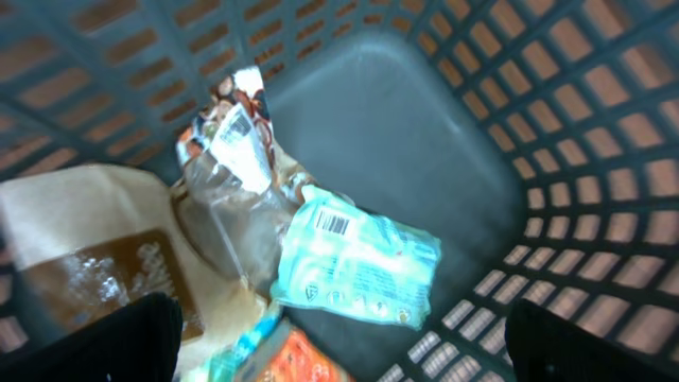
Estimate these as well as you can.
Which horizontal direction does the white printed label at (237, 148) take toward the mint-green packet at (359, 260) in this image, right or left?
right

Relative to the white printed label at (237, 148), is the mint-green packet at (359, 260) up or down in the image?
down

Moving forward 200 millimetres, would the gripper's fingertips stop short of the white printed label at (237, 148)?
no

